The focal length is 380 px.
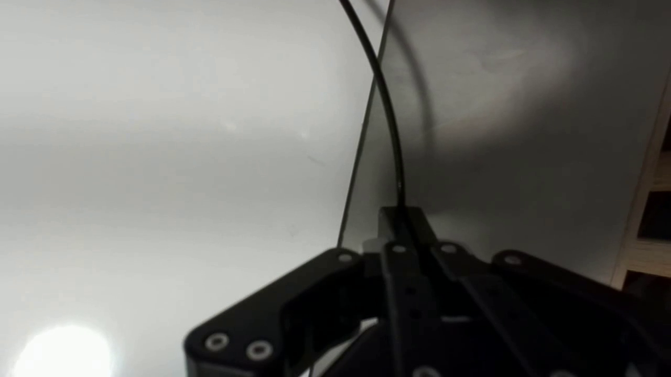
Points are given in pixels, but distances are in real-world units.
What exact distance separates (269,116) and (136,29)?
7.8 centimetres

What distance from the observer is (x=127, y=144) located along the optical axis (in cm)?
19.2

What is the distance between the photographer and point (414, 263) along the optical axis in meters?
0.12

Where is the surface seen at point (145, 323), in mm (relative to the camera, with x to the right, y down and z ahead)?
(-96, 67, 194)

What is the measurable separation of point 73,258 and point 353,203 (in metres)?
0.14

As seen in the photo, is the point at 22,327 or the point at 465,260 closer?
the point at 465,260

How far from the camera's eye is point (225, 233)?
0.20 metres

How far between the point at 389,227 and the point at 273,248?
7.5cm

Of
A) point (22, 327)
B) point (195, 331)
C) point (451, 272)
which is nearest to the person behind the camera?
point (195, 331)

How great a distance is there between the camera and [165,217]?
0.19 meters

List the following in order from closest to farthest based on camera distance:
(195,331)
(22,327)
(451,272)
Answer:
1. (195,331)
2. (451,272)
3. (22,327)

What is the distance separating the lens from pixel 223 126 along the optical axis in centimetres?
19.6

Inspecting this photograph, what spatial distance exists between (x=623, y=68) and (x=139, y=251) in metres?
0.28

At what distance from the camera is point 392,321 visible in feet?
0.28

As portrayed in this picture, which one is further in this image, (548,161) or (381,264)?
(548,161)

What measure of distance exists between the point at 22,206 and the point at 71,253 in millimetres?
32

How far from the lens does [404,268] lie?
0.373 feet

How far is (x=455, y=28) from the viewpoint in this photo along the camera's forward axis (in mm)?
207

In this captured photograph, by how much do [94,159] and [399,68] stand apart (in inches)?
6.37

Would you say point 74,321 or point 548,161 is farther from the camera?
point 548,161

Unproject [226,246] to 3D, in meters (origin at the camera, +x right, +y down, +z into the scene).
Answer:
(-0.056, 0.029, 0.197)

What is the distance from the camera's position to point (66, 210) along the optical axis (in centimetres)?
19.0

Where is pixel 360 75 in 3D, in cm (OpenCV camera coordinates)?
(1.3, -6.1, 20.2)
